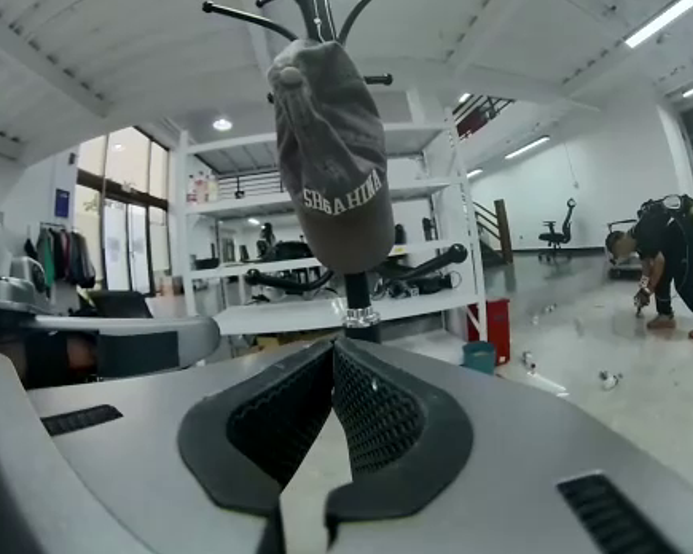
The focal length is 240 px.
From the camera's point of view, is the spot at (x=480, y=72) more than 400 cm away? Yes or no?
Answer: no
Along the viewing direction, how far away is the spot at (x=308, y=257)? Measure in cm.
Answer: The camera is 158.0 cm from the spot at (x=308, y=257).
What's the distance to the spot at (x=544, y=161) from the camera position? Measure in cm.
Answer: I'd estimate 325.9 cm.
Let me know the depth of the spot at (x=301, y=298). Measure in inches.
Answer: That's 81.8 in.
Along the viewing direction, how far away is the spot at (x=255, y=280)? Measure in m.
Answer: Somewhere near 0.273 m.
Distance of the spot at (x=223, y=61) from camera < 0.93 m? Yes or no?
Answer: no
